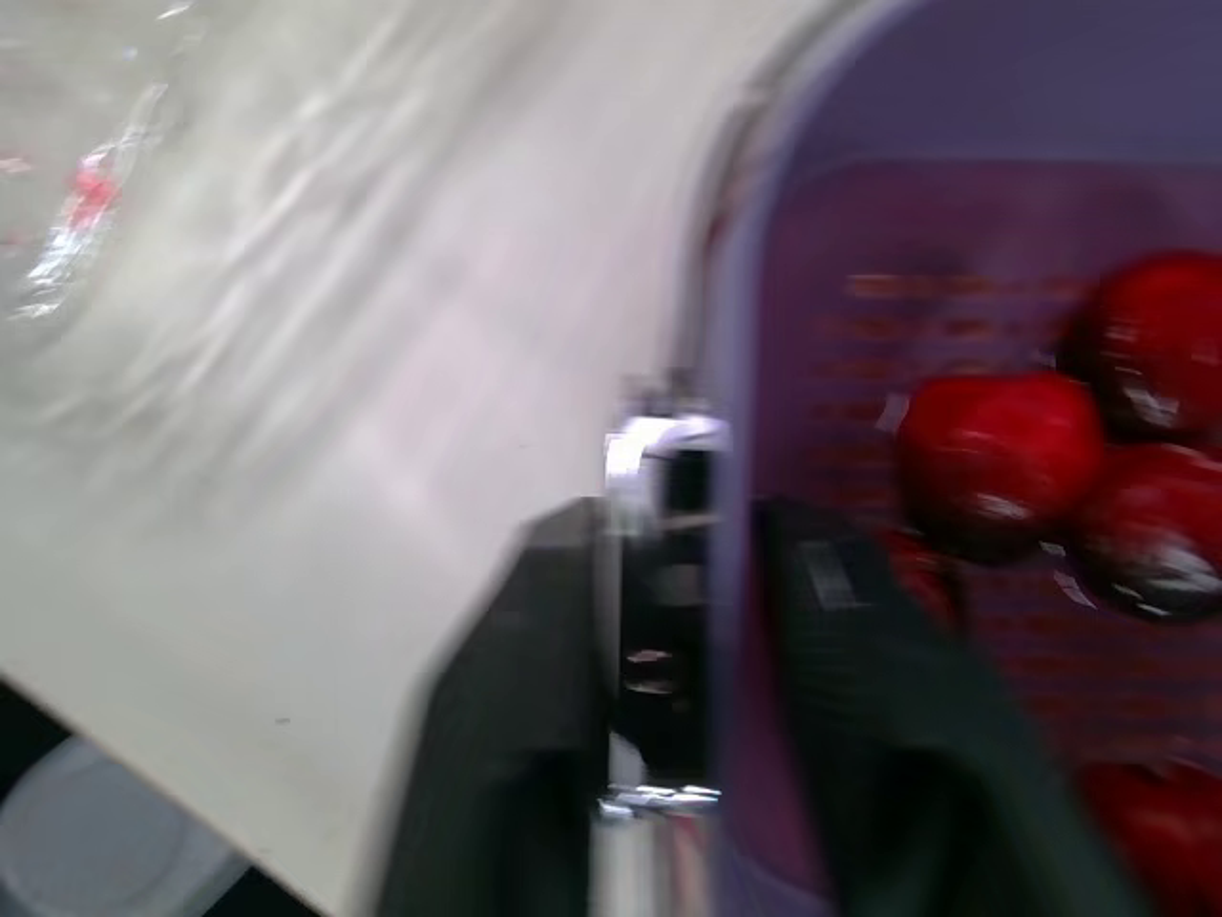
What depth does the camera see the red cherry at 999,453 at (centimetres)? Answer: 10
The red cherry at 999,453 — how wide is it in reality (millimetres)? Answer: 28
